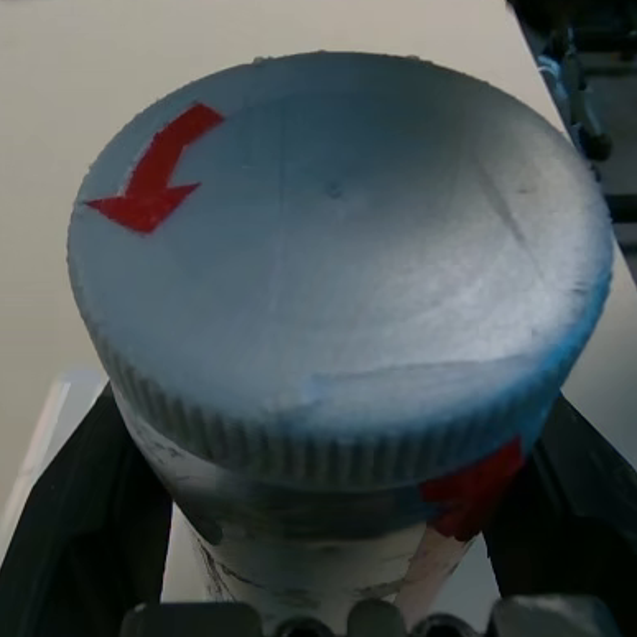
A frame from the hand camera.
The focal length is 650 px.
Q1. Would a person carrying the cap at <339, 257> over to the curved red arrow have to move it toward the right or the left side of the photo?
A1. Left

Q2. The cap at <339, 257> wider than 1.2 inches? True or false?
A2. True

